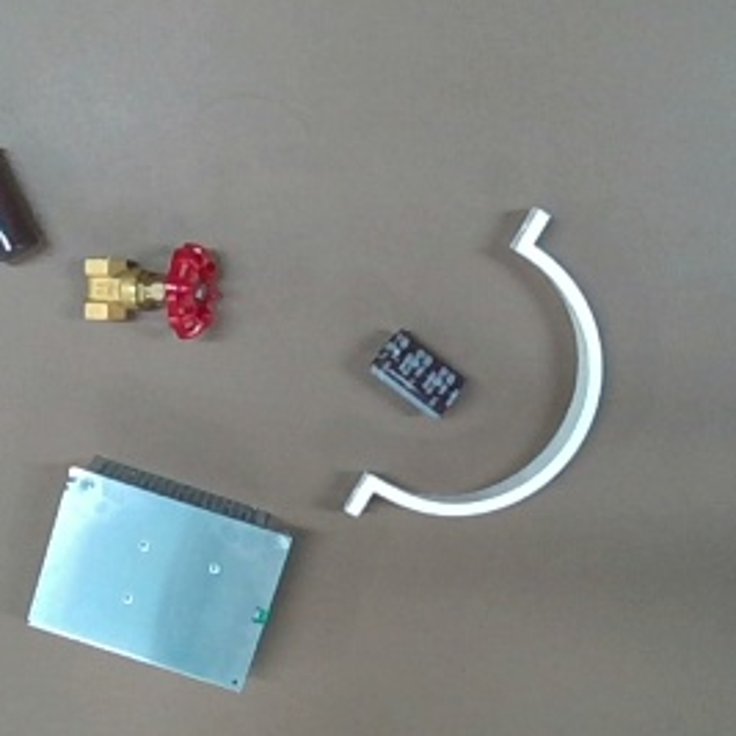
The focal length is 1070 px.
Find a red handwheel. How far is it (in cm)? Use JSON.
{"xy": [194, 282], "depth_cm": 57.4}
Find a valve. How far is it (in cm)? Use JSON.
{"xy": [119, 288], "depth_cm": 59.4}
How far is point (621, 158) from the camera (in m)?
0.590
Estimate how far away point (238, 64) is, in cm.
59.2
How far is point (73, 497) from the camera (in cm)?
60.0
